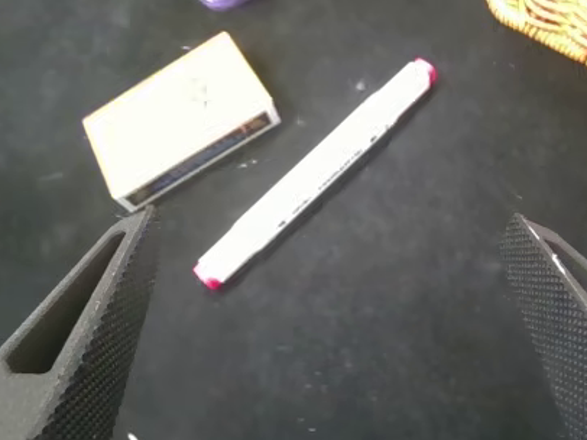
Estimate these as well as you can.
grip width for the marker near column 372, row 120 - 0.017 m
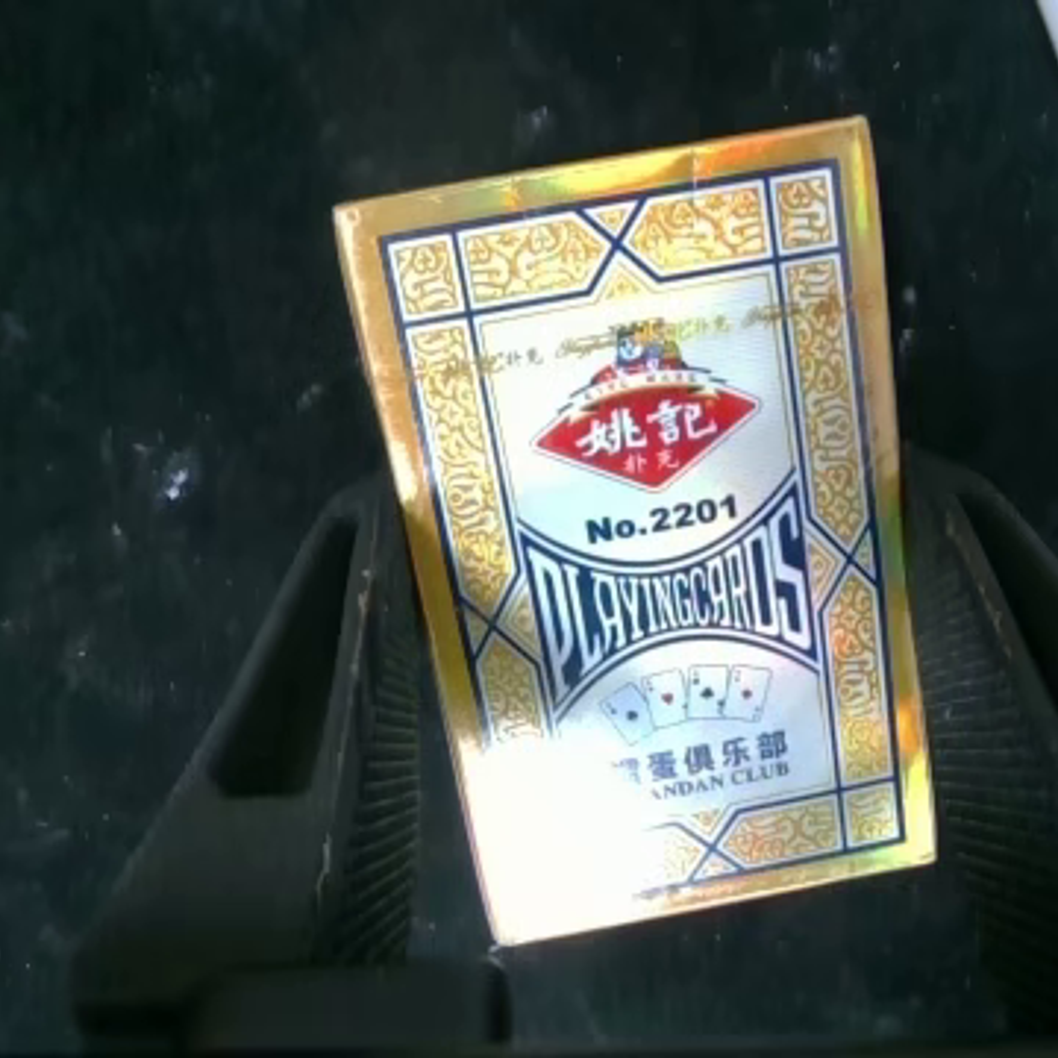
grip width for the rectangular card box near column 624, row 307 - 0.056 m
